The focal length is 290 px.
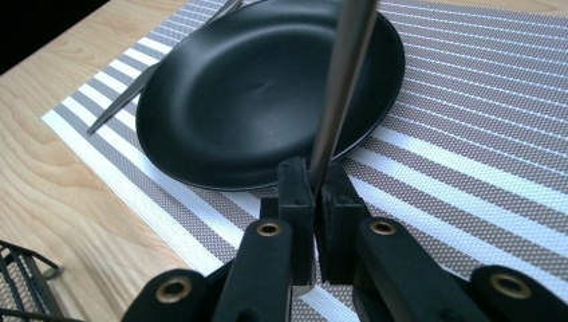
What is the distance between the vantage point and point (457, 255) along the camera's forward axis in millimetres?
151

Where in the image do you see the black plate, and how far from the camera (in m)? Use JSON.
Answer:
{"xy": [256, 87], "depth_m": 0.248}

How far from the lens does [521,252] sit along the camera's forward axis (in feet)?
0.474

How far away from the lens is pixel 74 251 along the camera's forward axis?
211mm

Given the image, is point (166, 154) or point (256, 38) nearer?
point (166, 154)

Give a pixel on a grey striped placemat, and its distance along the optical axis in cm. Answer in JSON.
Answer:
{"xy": [470, 134], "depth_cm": 18.6}

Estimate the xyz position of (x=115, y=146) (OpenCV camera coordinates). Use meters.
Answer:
(-0.152, -0.013, 0.263)

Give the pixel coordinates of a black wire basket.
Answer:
(19,282)

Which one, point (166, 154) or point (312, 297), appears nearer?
point (312, 297)

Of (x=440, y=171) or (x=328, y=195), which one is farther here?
(x=440, y=171)

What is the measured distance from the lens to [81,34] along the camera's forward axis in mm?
418

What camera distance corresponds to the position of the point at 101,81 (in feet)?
1.089

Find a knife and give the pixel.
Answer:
(135,87)

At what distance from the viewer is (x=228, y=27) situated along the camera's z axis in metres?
0.284

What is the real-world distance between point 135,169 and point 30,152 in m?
0.142

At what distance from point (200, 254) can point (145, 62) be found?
0.248 meters

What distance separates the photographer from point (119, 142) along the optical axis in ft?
0.867

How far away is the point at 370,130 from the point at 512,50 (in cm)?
14.1

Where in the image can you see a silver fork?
[344,69]

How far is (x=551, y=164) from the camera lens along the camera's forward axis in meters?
0.164

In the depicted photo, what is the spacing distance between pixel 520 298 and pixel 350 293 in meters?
0.111

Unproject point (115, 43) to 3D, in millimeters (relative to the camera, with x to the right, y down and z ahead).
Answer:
(-217, -152, 374)
